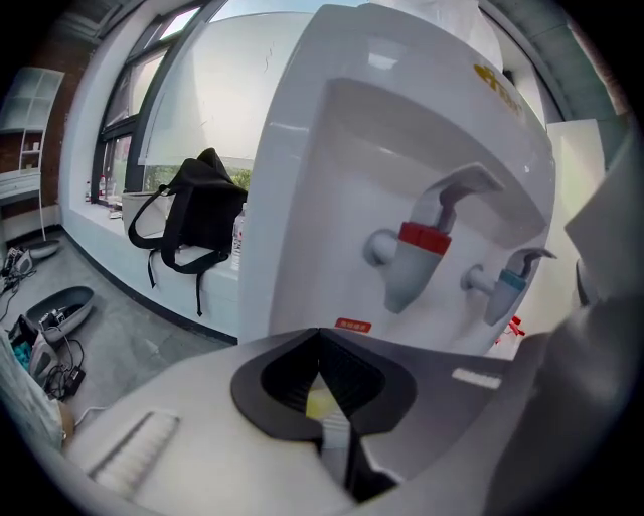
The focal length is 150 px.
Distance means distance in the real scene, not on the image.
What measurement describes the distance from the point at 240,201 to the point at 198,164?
21.5 centimetres

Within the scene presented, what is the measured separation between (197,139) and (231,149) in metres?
0.262

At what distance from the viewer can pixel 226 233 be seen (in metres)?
0.586

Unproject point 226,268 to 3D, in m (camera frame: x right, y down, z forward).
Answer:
(-0.358, 0.048, 0.533)

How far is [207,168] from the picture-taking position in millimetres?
438

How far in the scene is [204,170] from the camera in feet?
1.402

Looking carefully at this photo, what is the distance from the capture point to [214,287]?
0.511 metres

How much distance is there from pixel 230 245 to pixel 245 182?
36.0 cm

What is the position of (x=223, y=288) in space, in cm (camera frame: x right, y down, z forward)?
(-36.2, 12.3, 51.3)

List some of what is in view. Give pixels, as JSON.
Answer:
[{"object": "white water dispenser", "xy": [401, 152]}]

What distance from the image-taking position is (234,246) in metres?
0.533

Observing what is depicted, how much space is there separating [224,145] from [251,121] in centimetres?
19.0

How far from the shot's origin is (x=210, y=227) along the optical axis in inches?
21.89

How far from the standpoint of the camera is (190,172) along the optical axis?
38.9 cm

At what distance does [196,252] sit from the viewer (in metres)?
0.548

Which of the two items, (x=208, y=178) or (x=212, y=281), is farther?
(x=212, y=281)
